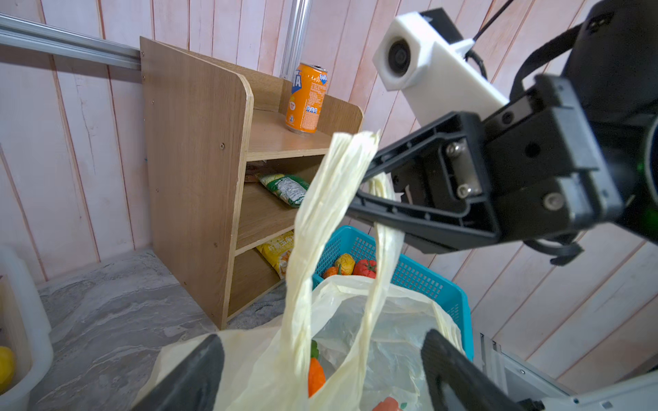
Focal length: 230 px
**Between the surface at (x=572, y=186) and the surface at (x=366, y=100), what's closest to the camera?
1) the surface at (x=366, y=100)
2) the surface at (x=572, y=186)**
2

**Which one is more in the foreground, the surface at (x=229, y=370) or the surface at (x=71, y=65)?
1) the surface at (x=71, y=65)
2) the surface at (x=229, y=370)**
2

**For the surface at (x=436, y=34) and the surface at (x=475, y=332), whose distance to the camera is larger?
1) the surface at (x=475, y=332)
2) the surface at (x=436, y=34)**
1

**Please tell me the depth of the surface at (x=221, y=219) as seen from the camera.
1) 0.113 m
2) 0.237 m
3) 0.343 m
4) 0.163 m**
3

